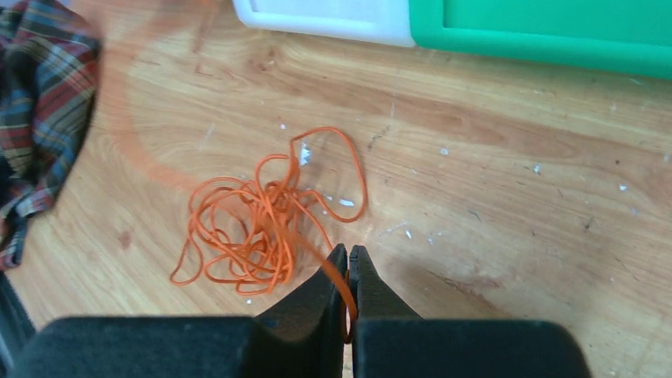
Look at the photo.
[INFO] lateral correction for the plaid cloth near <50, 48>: Left
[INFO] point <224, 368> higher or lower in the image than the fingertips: Lower
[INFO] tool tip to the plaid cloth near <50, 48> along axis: 0.263 metres
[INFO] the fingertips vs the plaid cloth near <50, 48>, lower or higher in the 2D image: Lower
